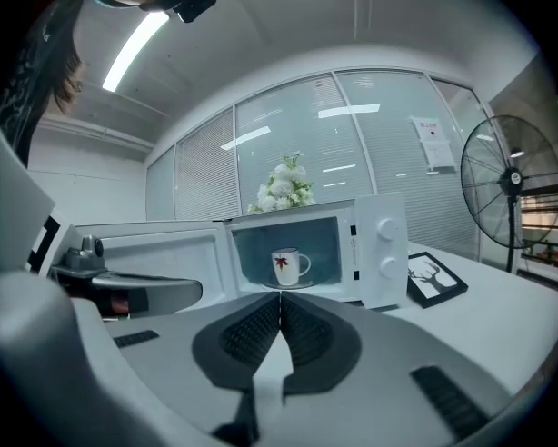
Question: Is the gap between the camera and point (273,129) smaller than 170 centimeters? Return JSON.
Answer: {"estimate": true}

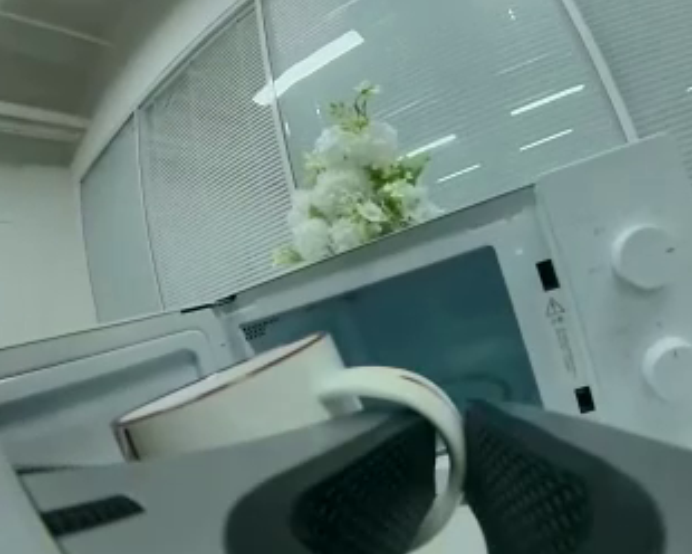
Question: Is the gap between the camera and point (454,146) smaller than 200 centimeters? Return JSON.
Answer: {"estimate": true}

